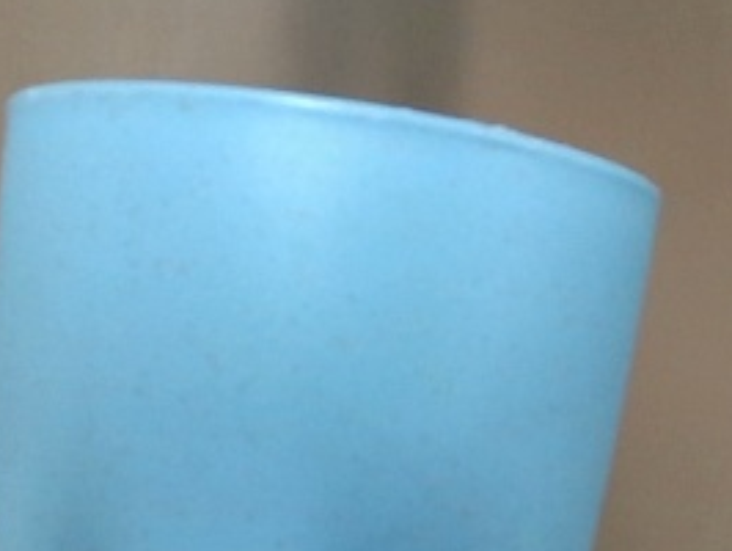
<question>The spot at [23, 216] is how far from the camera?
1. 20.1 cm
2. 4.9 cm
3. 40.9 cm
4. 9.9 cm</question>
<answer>4</answer>
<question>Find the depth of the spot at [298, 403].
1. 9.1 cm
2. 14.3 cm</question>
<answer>1</answer>
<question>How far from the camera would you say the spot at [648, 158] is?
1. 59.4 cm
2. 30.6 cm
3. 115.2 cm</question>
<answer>1</answer>
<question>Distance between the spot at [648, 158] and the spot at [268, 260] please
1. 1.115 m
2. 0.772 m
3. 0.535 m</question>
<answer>3</answer>
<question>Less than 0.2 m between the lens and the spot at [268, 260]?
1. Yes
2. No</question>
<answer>1</answer>
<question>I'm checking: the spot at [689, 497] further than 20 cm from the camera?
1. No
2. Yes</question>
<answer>2</answer>
